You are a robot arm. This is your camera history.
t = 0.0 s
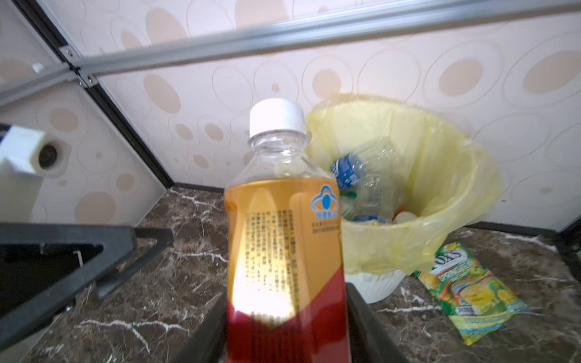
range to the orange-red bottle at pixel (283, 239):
2.8 inches
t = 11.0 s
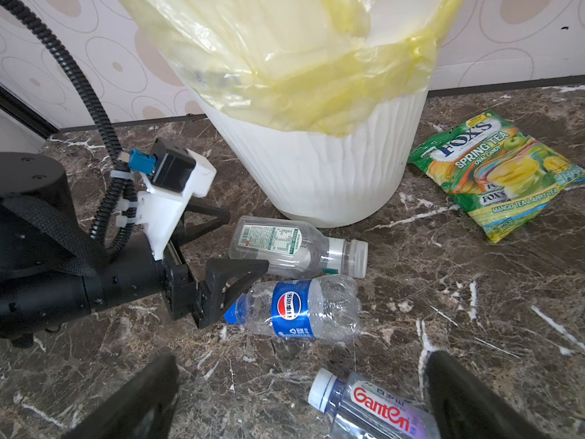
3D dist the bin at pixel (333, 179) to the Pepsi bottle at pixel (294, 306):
4.9 inches
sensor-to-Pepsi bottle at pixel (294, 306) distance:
10.3 inches
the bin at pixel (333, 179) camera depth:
9.7 inches
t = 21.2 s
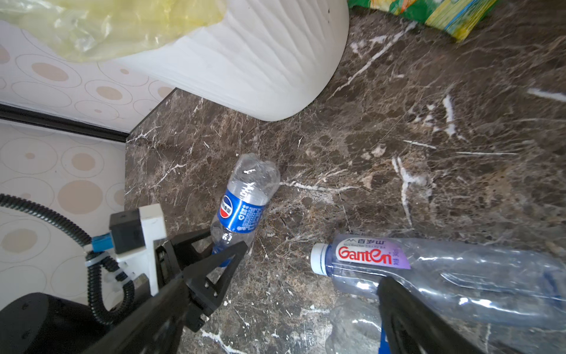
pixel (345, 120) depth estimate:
10.2 inches
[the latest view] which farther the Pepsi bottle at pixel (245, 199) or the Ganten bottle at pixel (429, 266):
The Pepsi bottle
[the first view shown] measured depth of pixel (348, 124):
15.9 inches
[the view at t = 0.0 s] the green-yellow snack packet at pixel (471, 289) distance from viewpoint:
14.9 inches
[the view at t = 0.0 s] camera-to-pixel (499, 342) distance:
13.7 inches
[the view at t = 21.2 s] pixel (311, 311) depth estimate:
10.3 inches
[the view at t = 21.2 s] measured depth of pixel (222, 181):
15.4 inches
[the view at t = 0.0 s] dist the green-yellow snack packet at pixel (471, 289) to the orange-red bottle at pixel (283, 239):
19.3 inches
